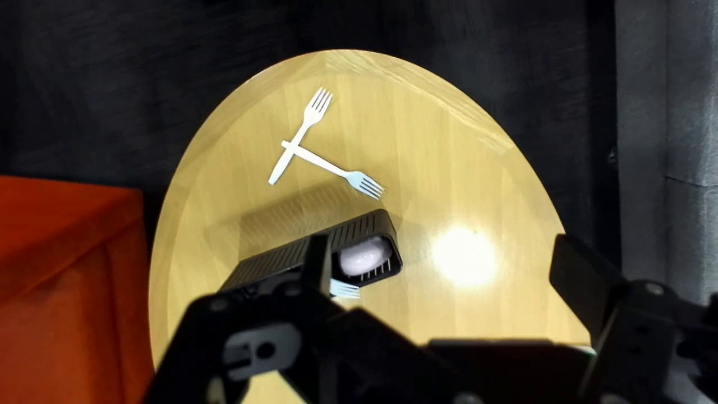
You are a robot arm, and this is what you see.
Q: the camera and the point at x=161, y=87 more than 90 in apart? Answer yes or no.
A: No
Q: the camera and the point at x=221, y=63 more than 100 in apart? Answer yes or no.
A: No
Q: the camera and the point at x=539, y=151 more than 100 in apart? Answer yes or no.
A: No
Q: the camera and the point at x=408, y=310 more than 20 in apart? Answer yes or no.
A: Yes
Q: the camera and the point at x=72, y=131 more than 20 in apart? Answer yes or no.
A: Yes
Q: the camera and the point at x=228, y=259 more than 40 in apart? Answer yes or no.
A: No
